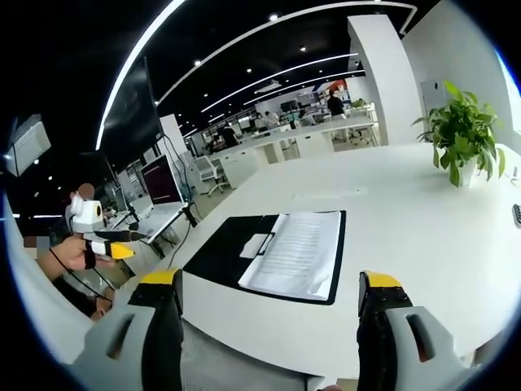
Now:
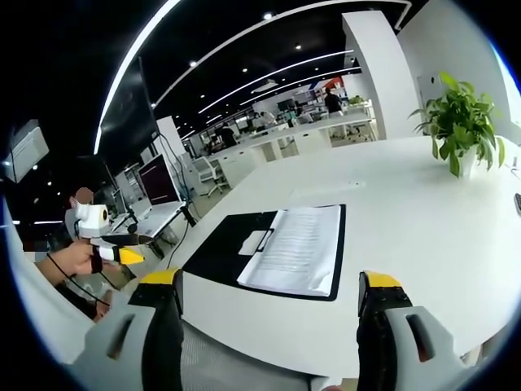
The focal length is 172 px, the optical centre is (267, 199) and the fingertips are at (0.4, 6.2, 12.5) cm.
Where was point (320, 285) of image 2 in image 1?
[319, 290]
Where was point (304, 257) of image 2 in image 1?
[304, 261]
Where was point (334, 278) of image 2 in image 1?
[333, 283]
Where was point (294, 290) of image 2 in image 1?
[294, 293]
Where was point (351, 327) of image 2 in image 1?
[349, 329]
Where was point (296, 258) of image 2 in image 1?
[296, 263]
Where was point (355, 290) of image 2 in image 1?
[355, 291]
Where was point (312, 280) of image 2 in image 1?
[311, 285]
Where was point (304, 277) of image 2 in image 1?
[304, 281]
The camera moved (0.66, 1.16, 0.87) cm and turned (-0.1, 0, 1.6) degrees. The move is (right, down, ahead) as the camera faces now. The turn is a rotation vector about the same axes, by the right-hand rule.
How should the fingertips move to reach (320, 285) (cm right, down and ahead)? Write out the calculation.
Match in image 1: (319, 290)
Lens distortion: too large to triangulate
Estimated depth ≈ 28.4 cm
Right of the camera ≈ 10.0 cm
Down from the camera ≈ 16.2 cm
From the fingertips = (right, down, depth) − fingertips = (10.0, 16.2, 28.4) − (0.4, 6.2, 12.5) = (9.6, 10.0, 15.9) cm
Would the fingertips close on that exact spot? no
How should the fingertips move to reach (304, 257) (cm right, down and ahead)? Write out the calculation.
Match in image 1: (304, 261)
Lens distortion: small
Without the rotation = (304, 261) rotated by (0.1, 0, -1.6) degrees = (306, 260)
Parallax in y = 260 − 257 = 3 px, too small to triangulate
Estimated depth ≈ 37.1 cm
Right of the camera ≈ 8.3 cm
Down from the camera ≈ 13.2 cm
From the fingertips = (right, down, depth) − fingertips = (8.3, 13.2, 37.1) − (0.4, 6.2, 12.5) = (7.9, 7.0, 24.6) cm
Would the fingertips close on that exact spot? no
